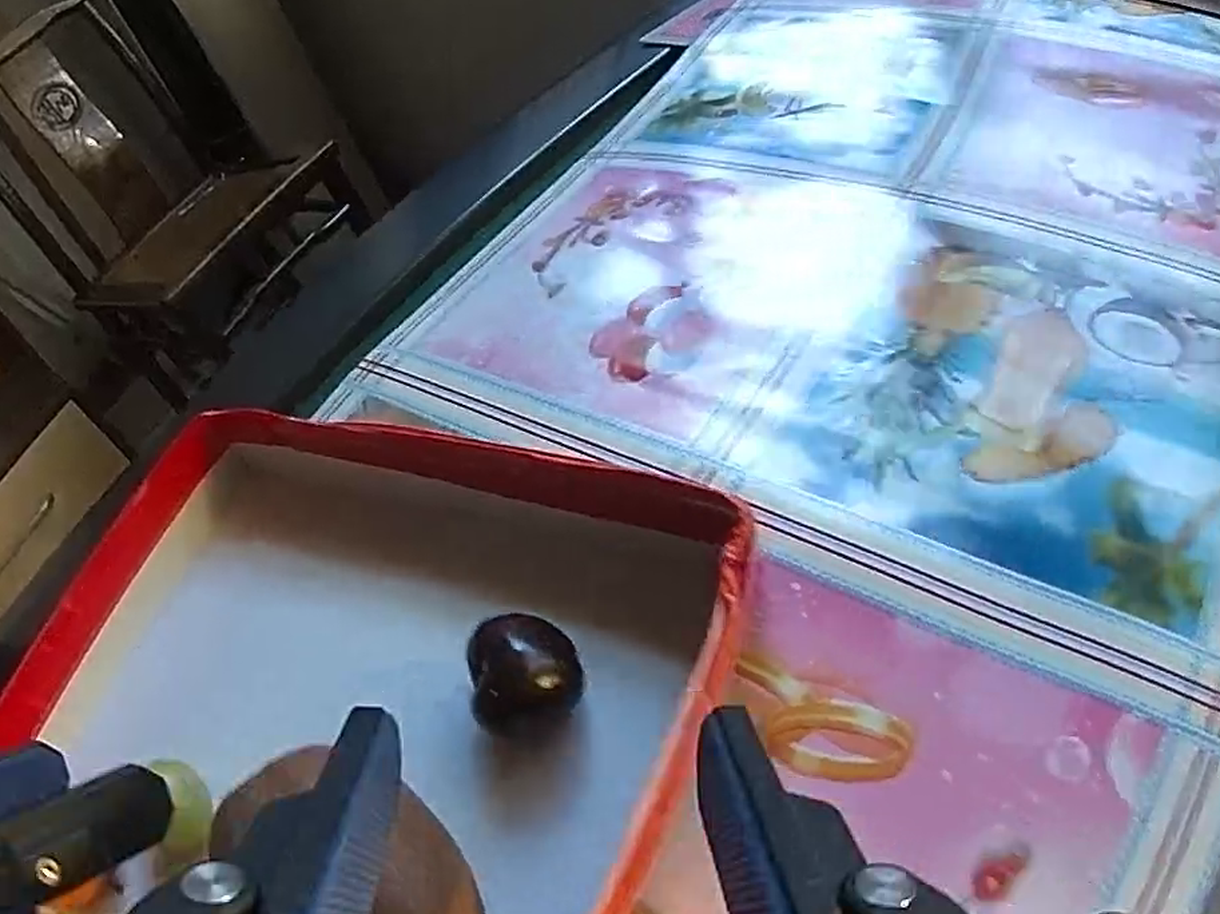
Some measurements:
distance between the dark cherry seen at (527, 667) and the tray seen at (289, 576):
10.0 cm
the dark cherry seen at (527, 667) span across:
2.4 cm
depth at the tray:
23.8 cm
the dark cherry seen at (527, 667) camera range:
17.1 cm
